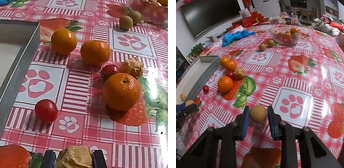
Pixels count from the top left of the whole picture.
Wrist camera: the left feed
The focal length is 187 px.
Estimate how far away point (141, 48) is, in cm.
27.2
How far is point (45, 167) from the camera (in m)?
0.098
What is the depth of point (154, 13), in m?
0.309
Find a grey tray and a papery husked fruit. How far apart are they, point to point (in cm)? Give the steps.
Grey tray: pixel (9, 88), depth: about 16.3 cm
Papery husked fruit: pixel (74, 166), depth: about 10.2 cm
Offset in the image plane: about 7.8 cm
Depth offset = 16.3 - 10.2 = 6.1 cm
Distance = sqrt(offset in the image plane^2 + depth offset^2) = sqrt(7.8^2 + 6.1^2) = 9.9 cm
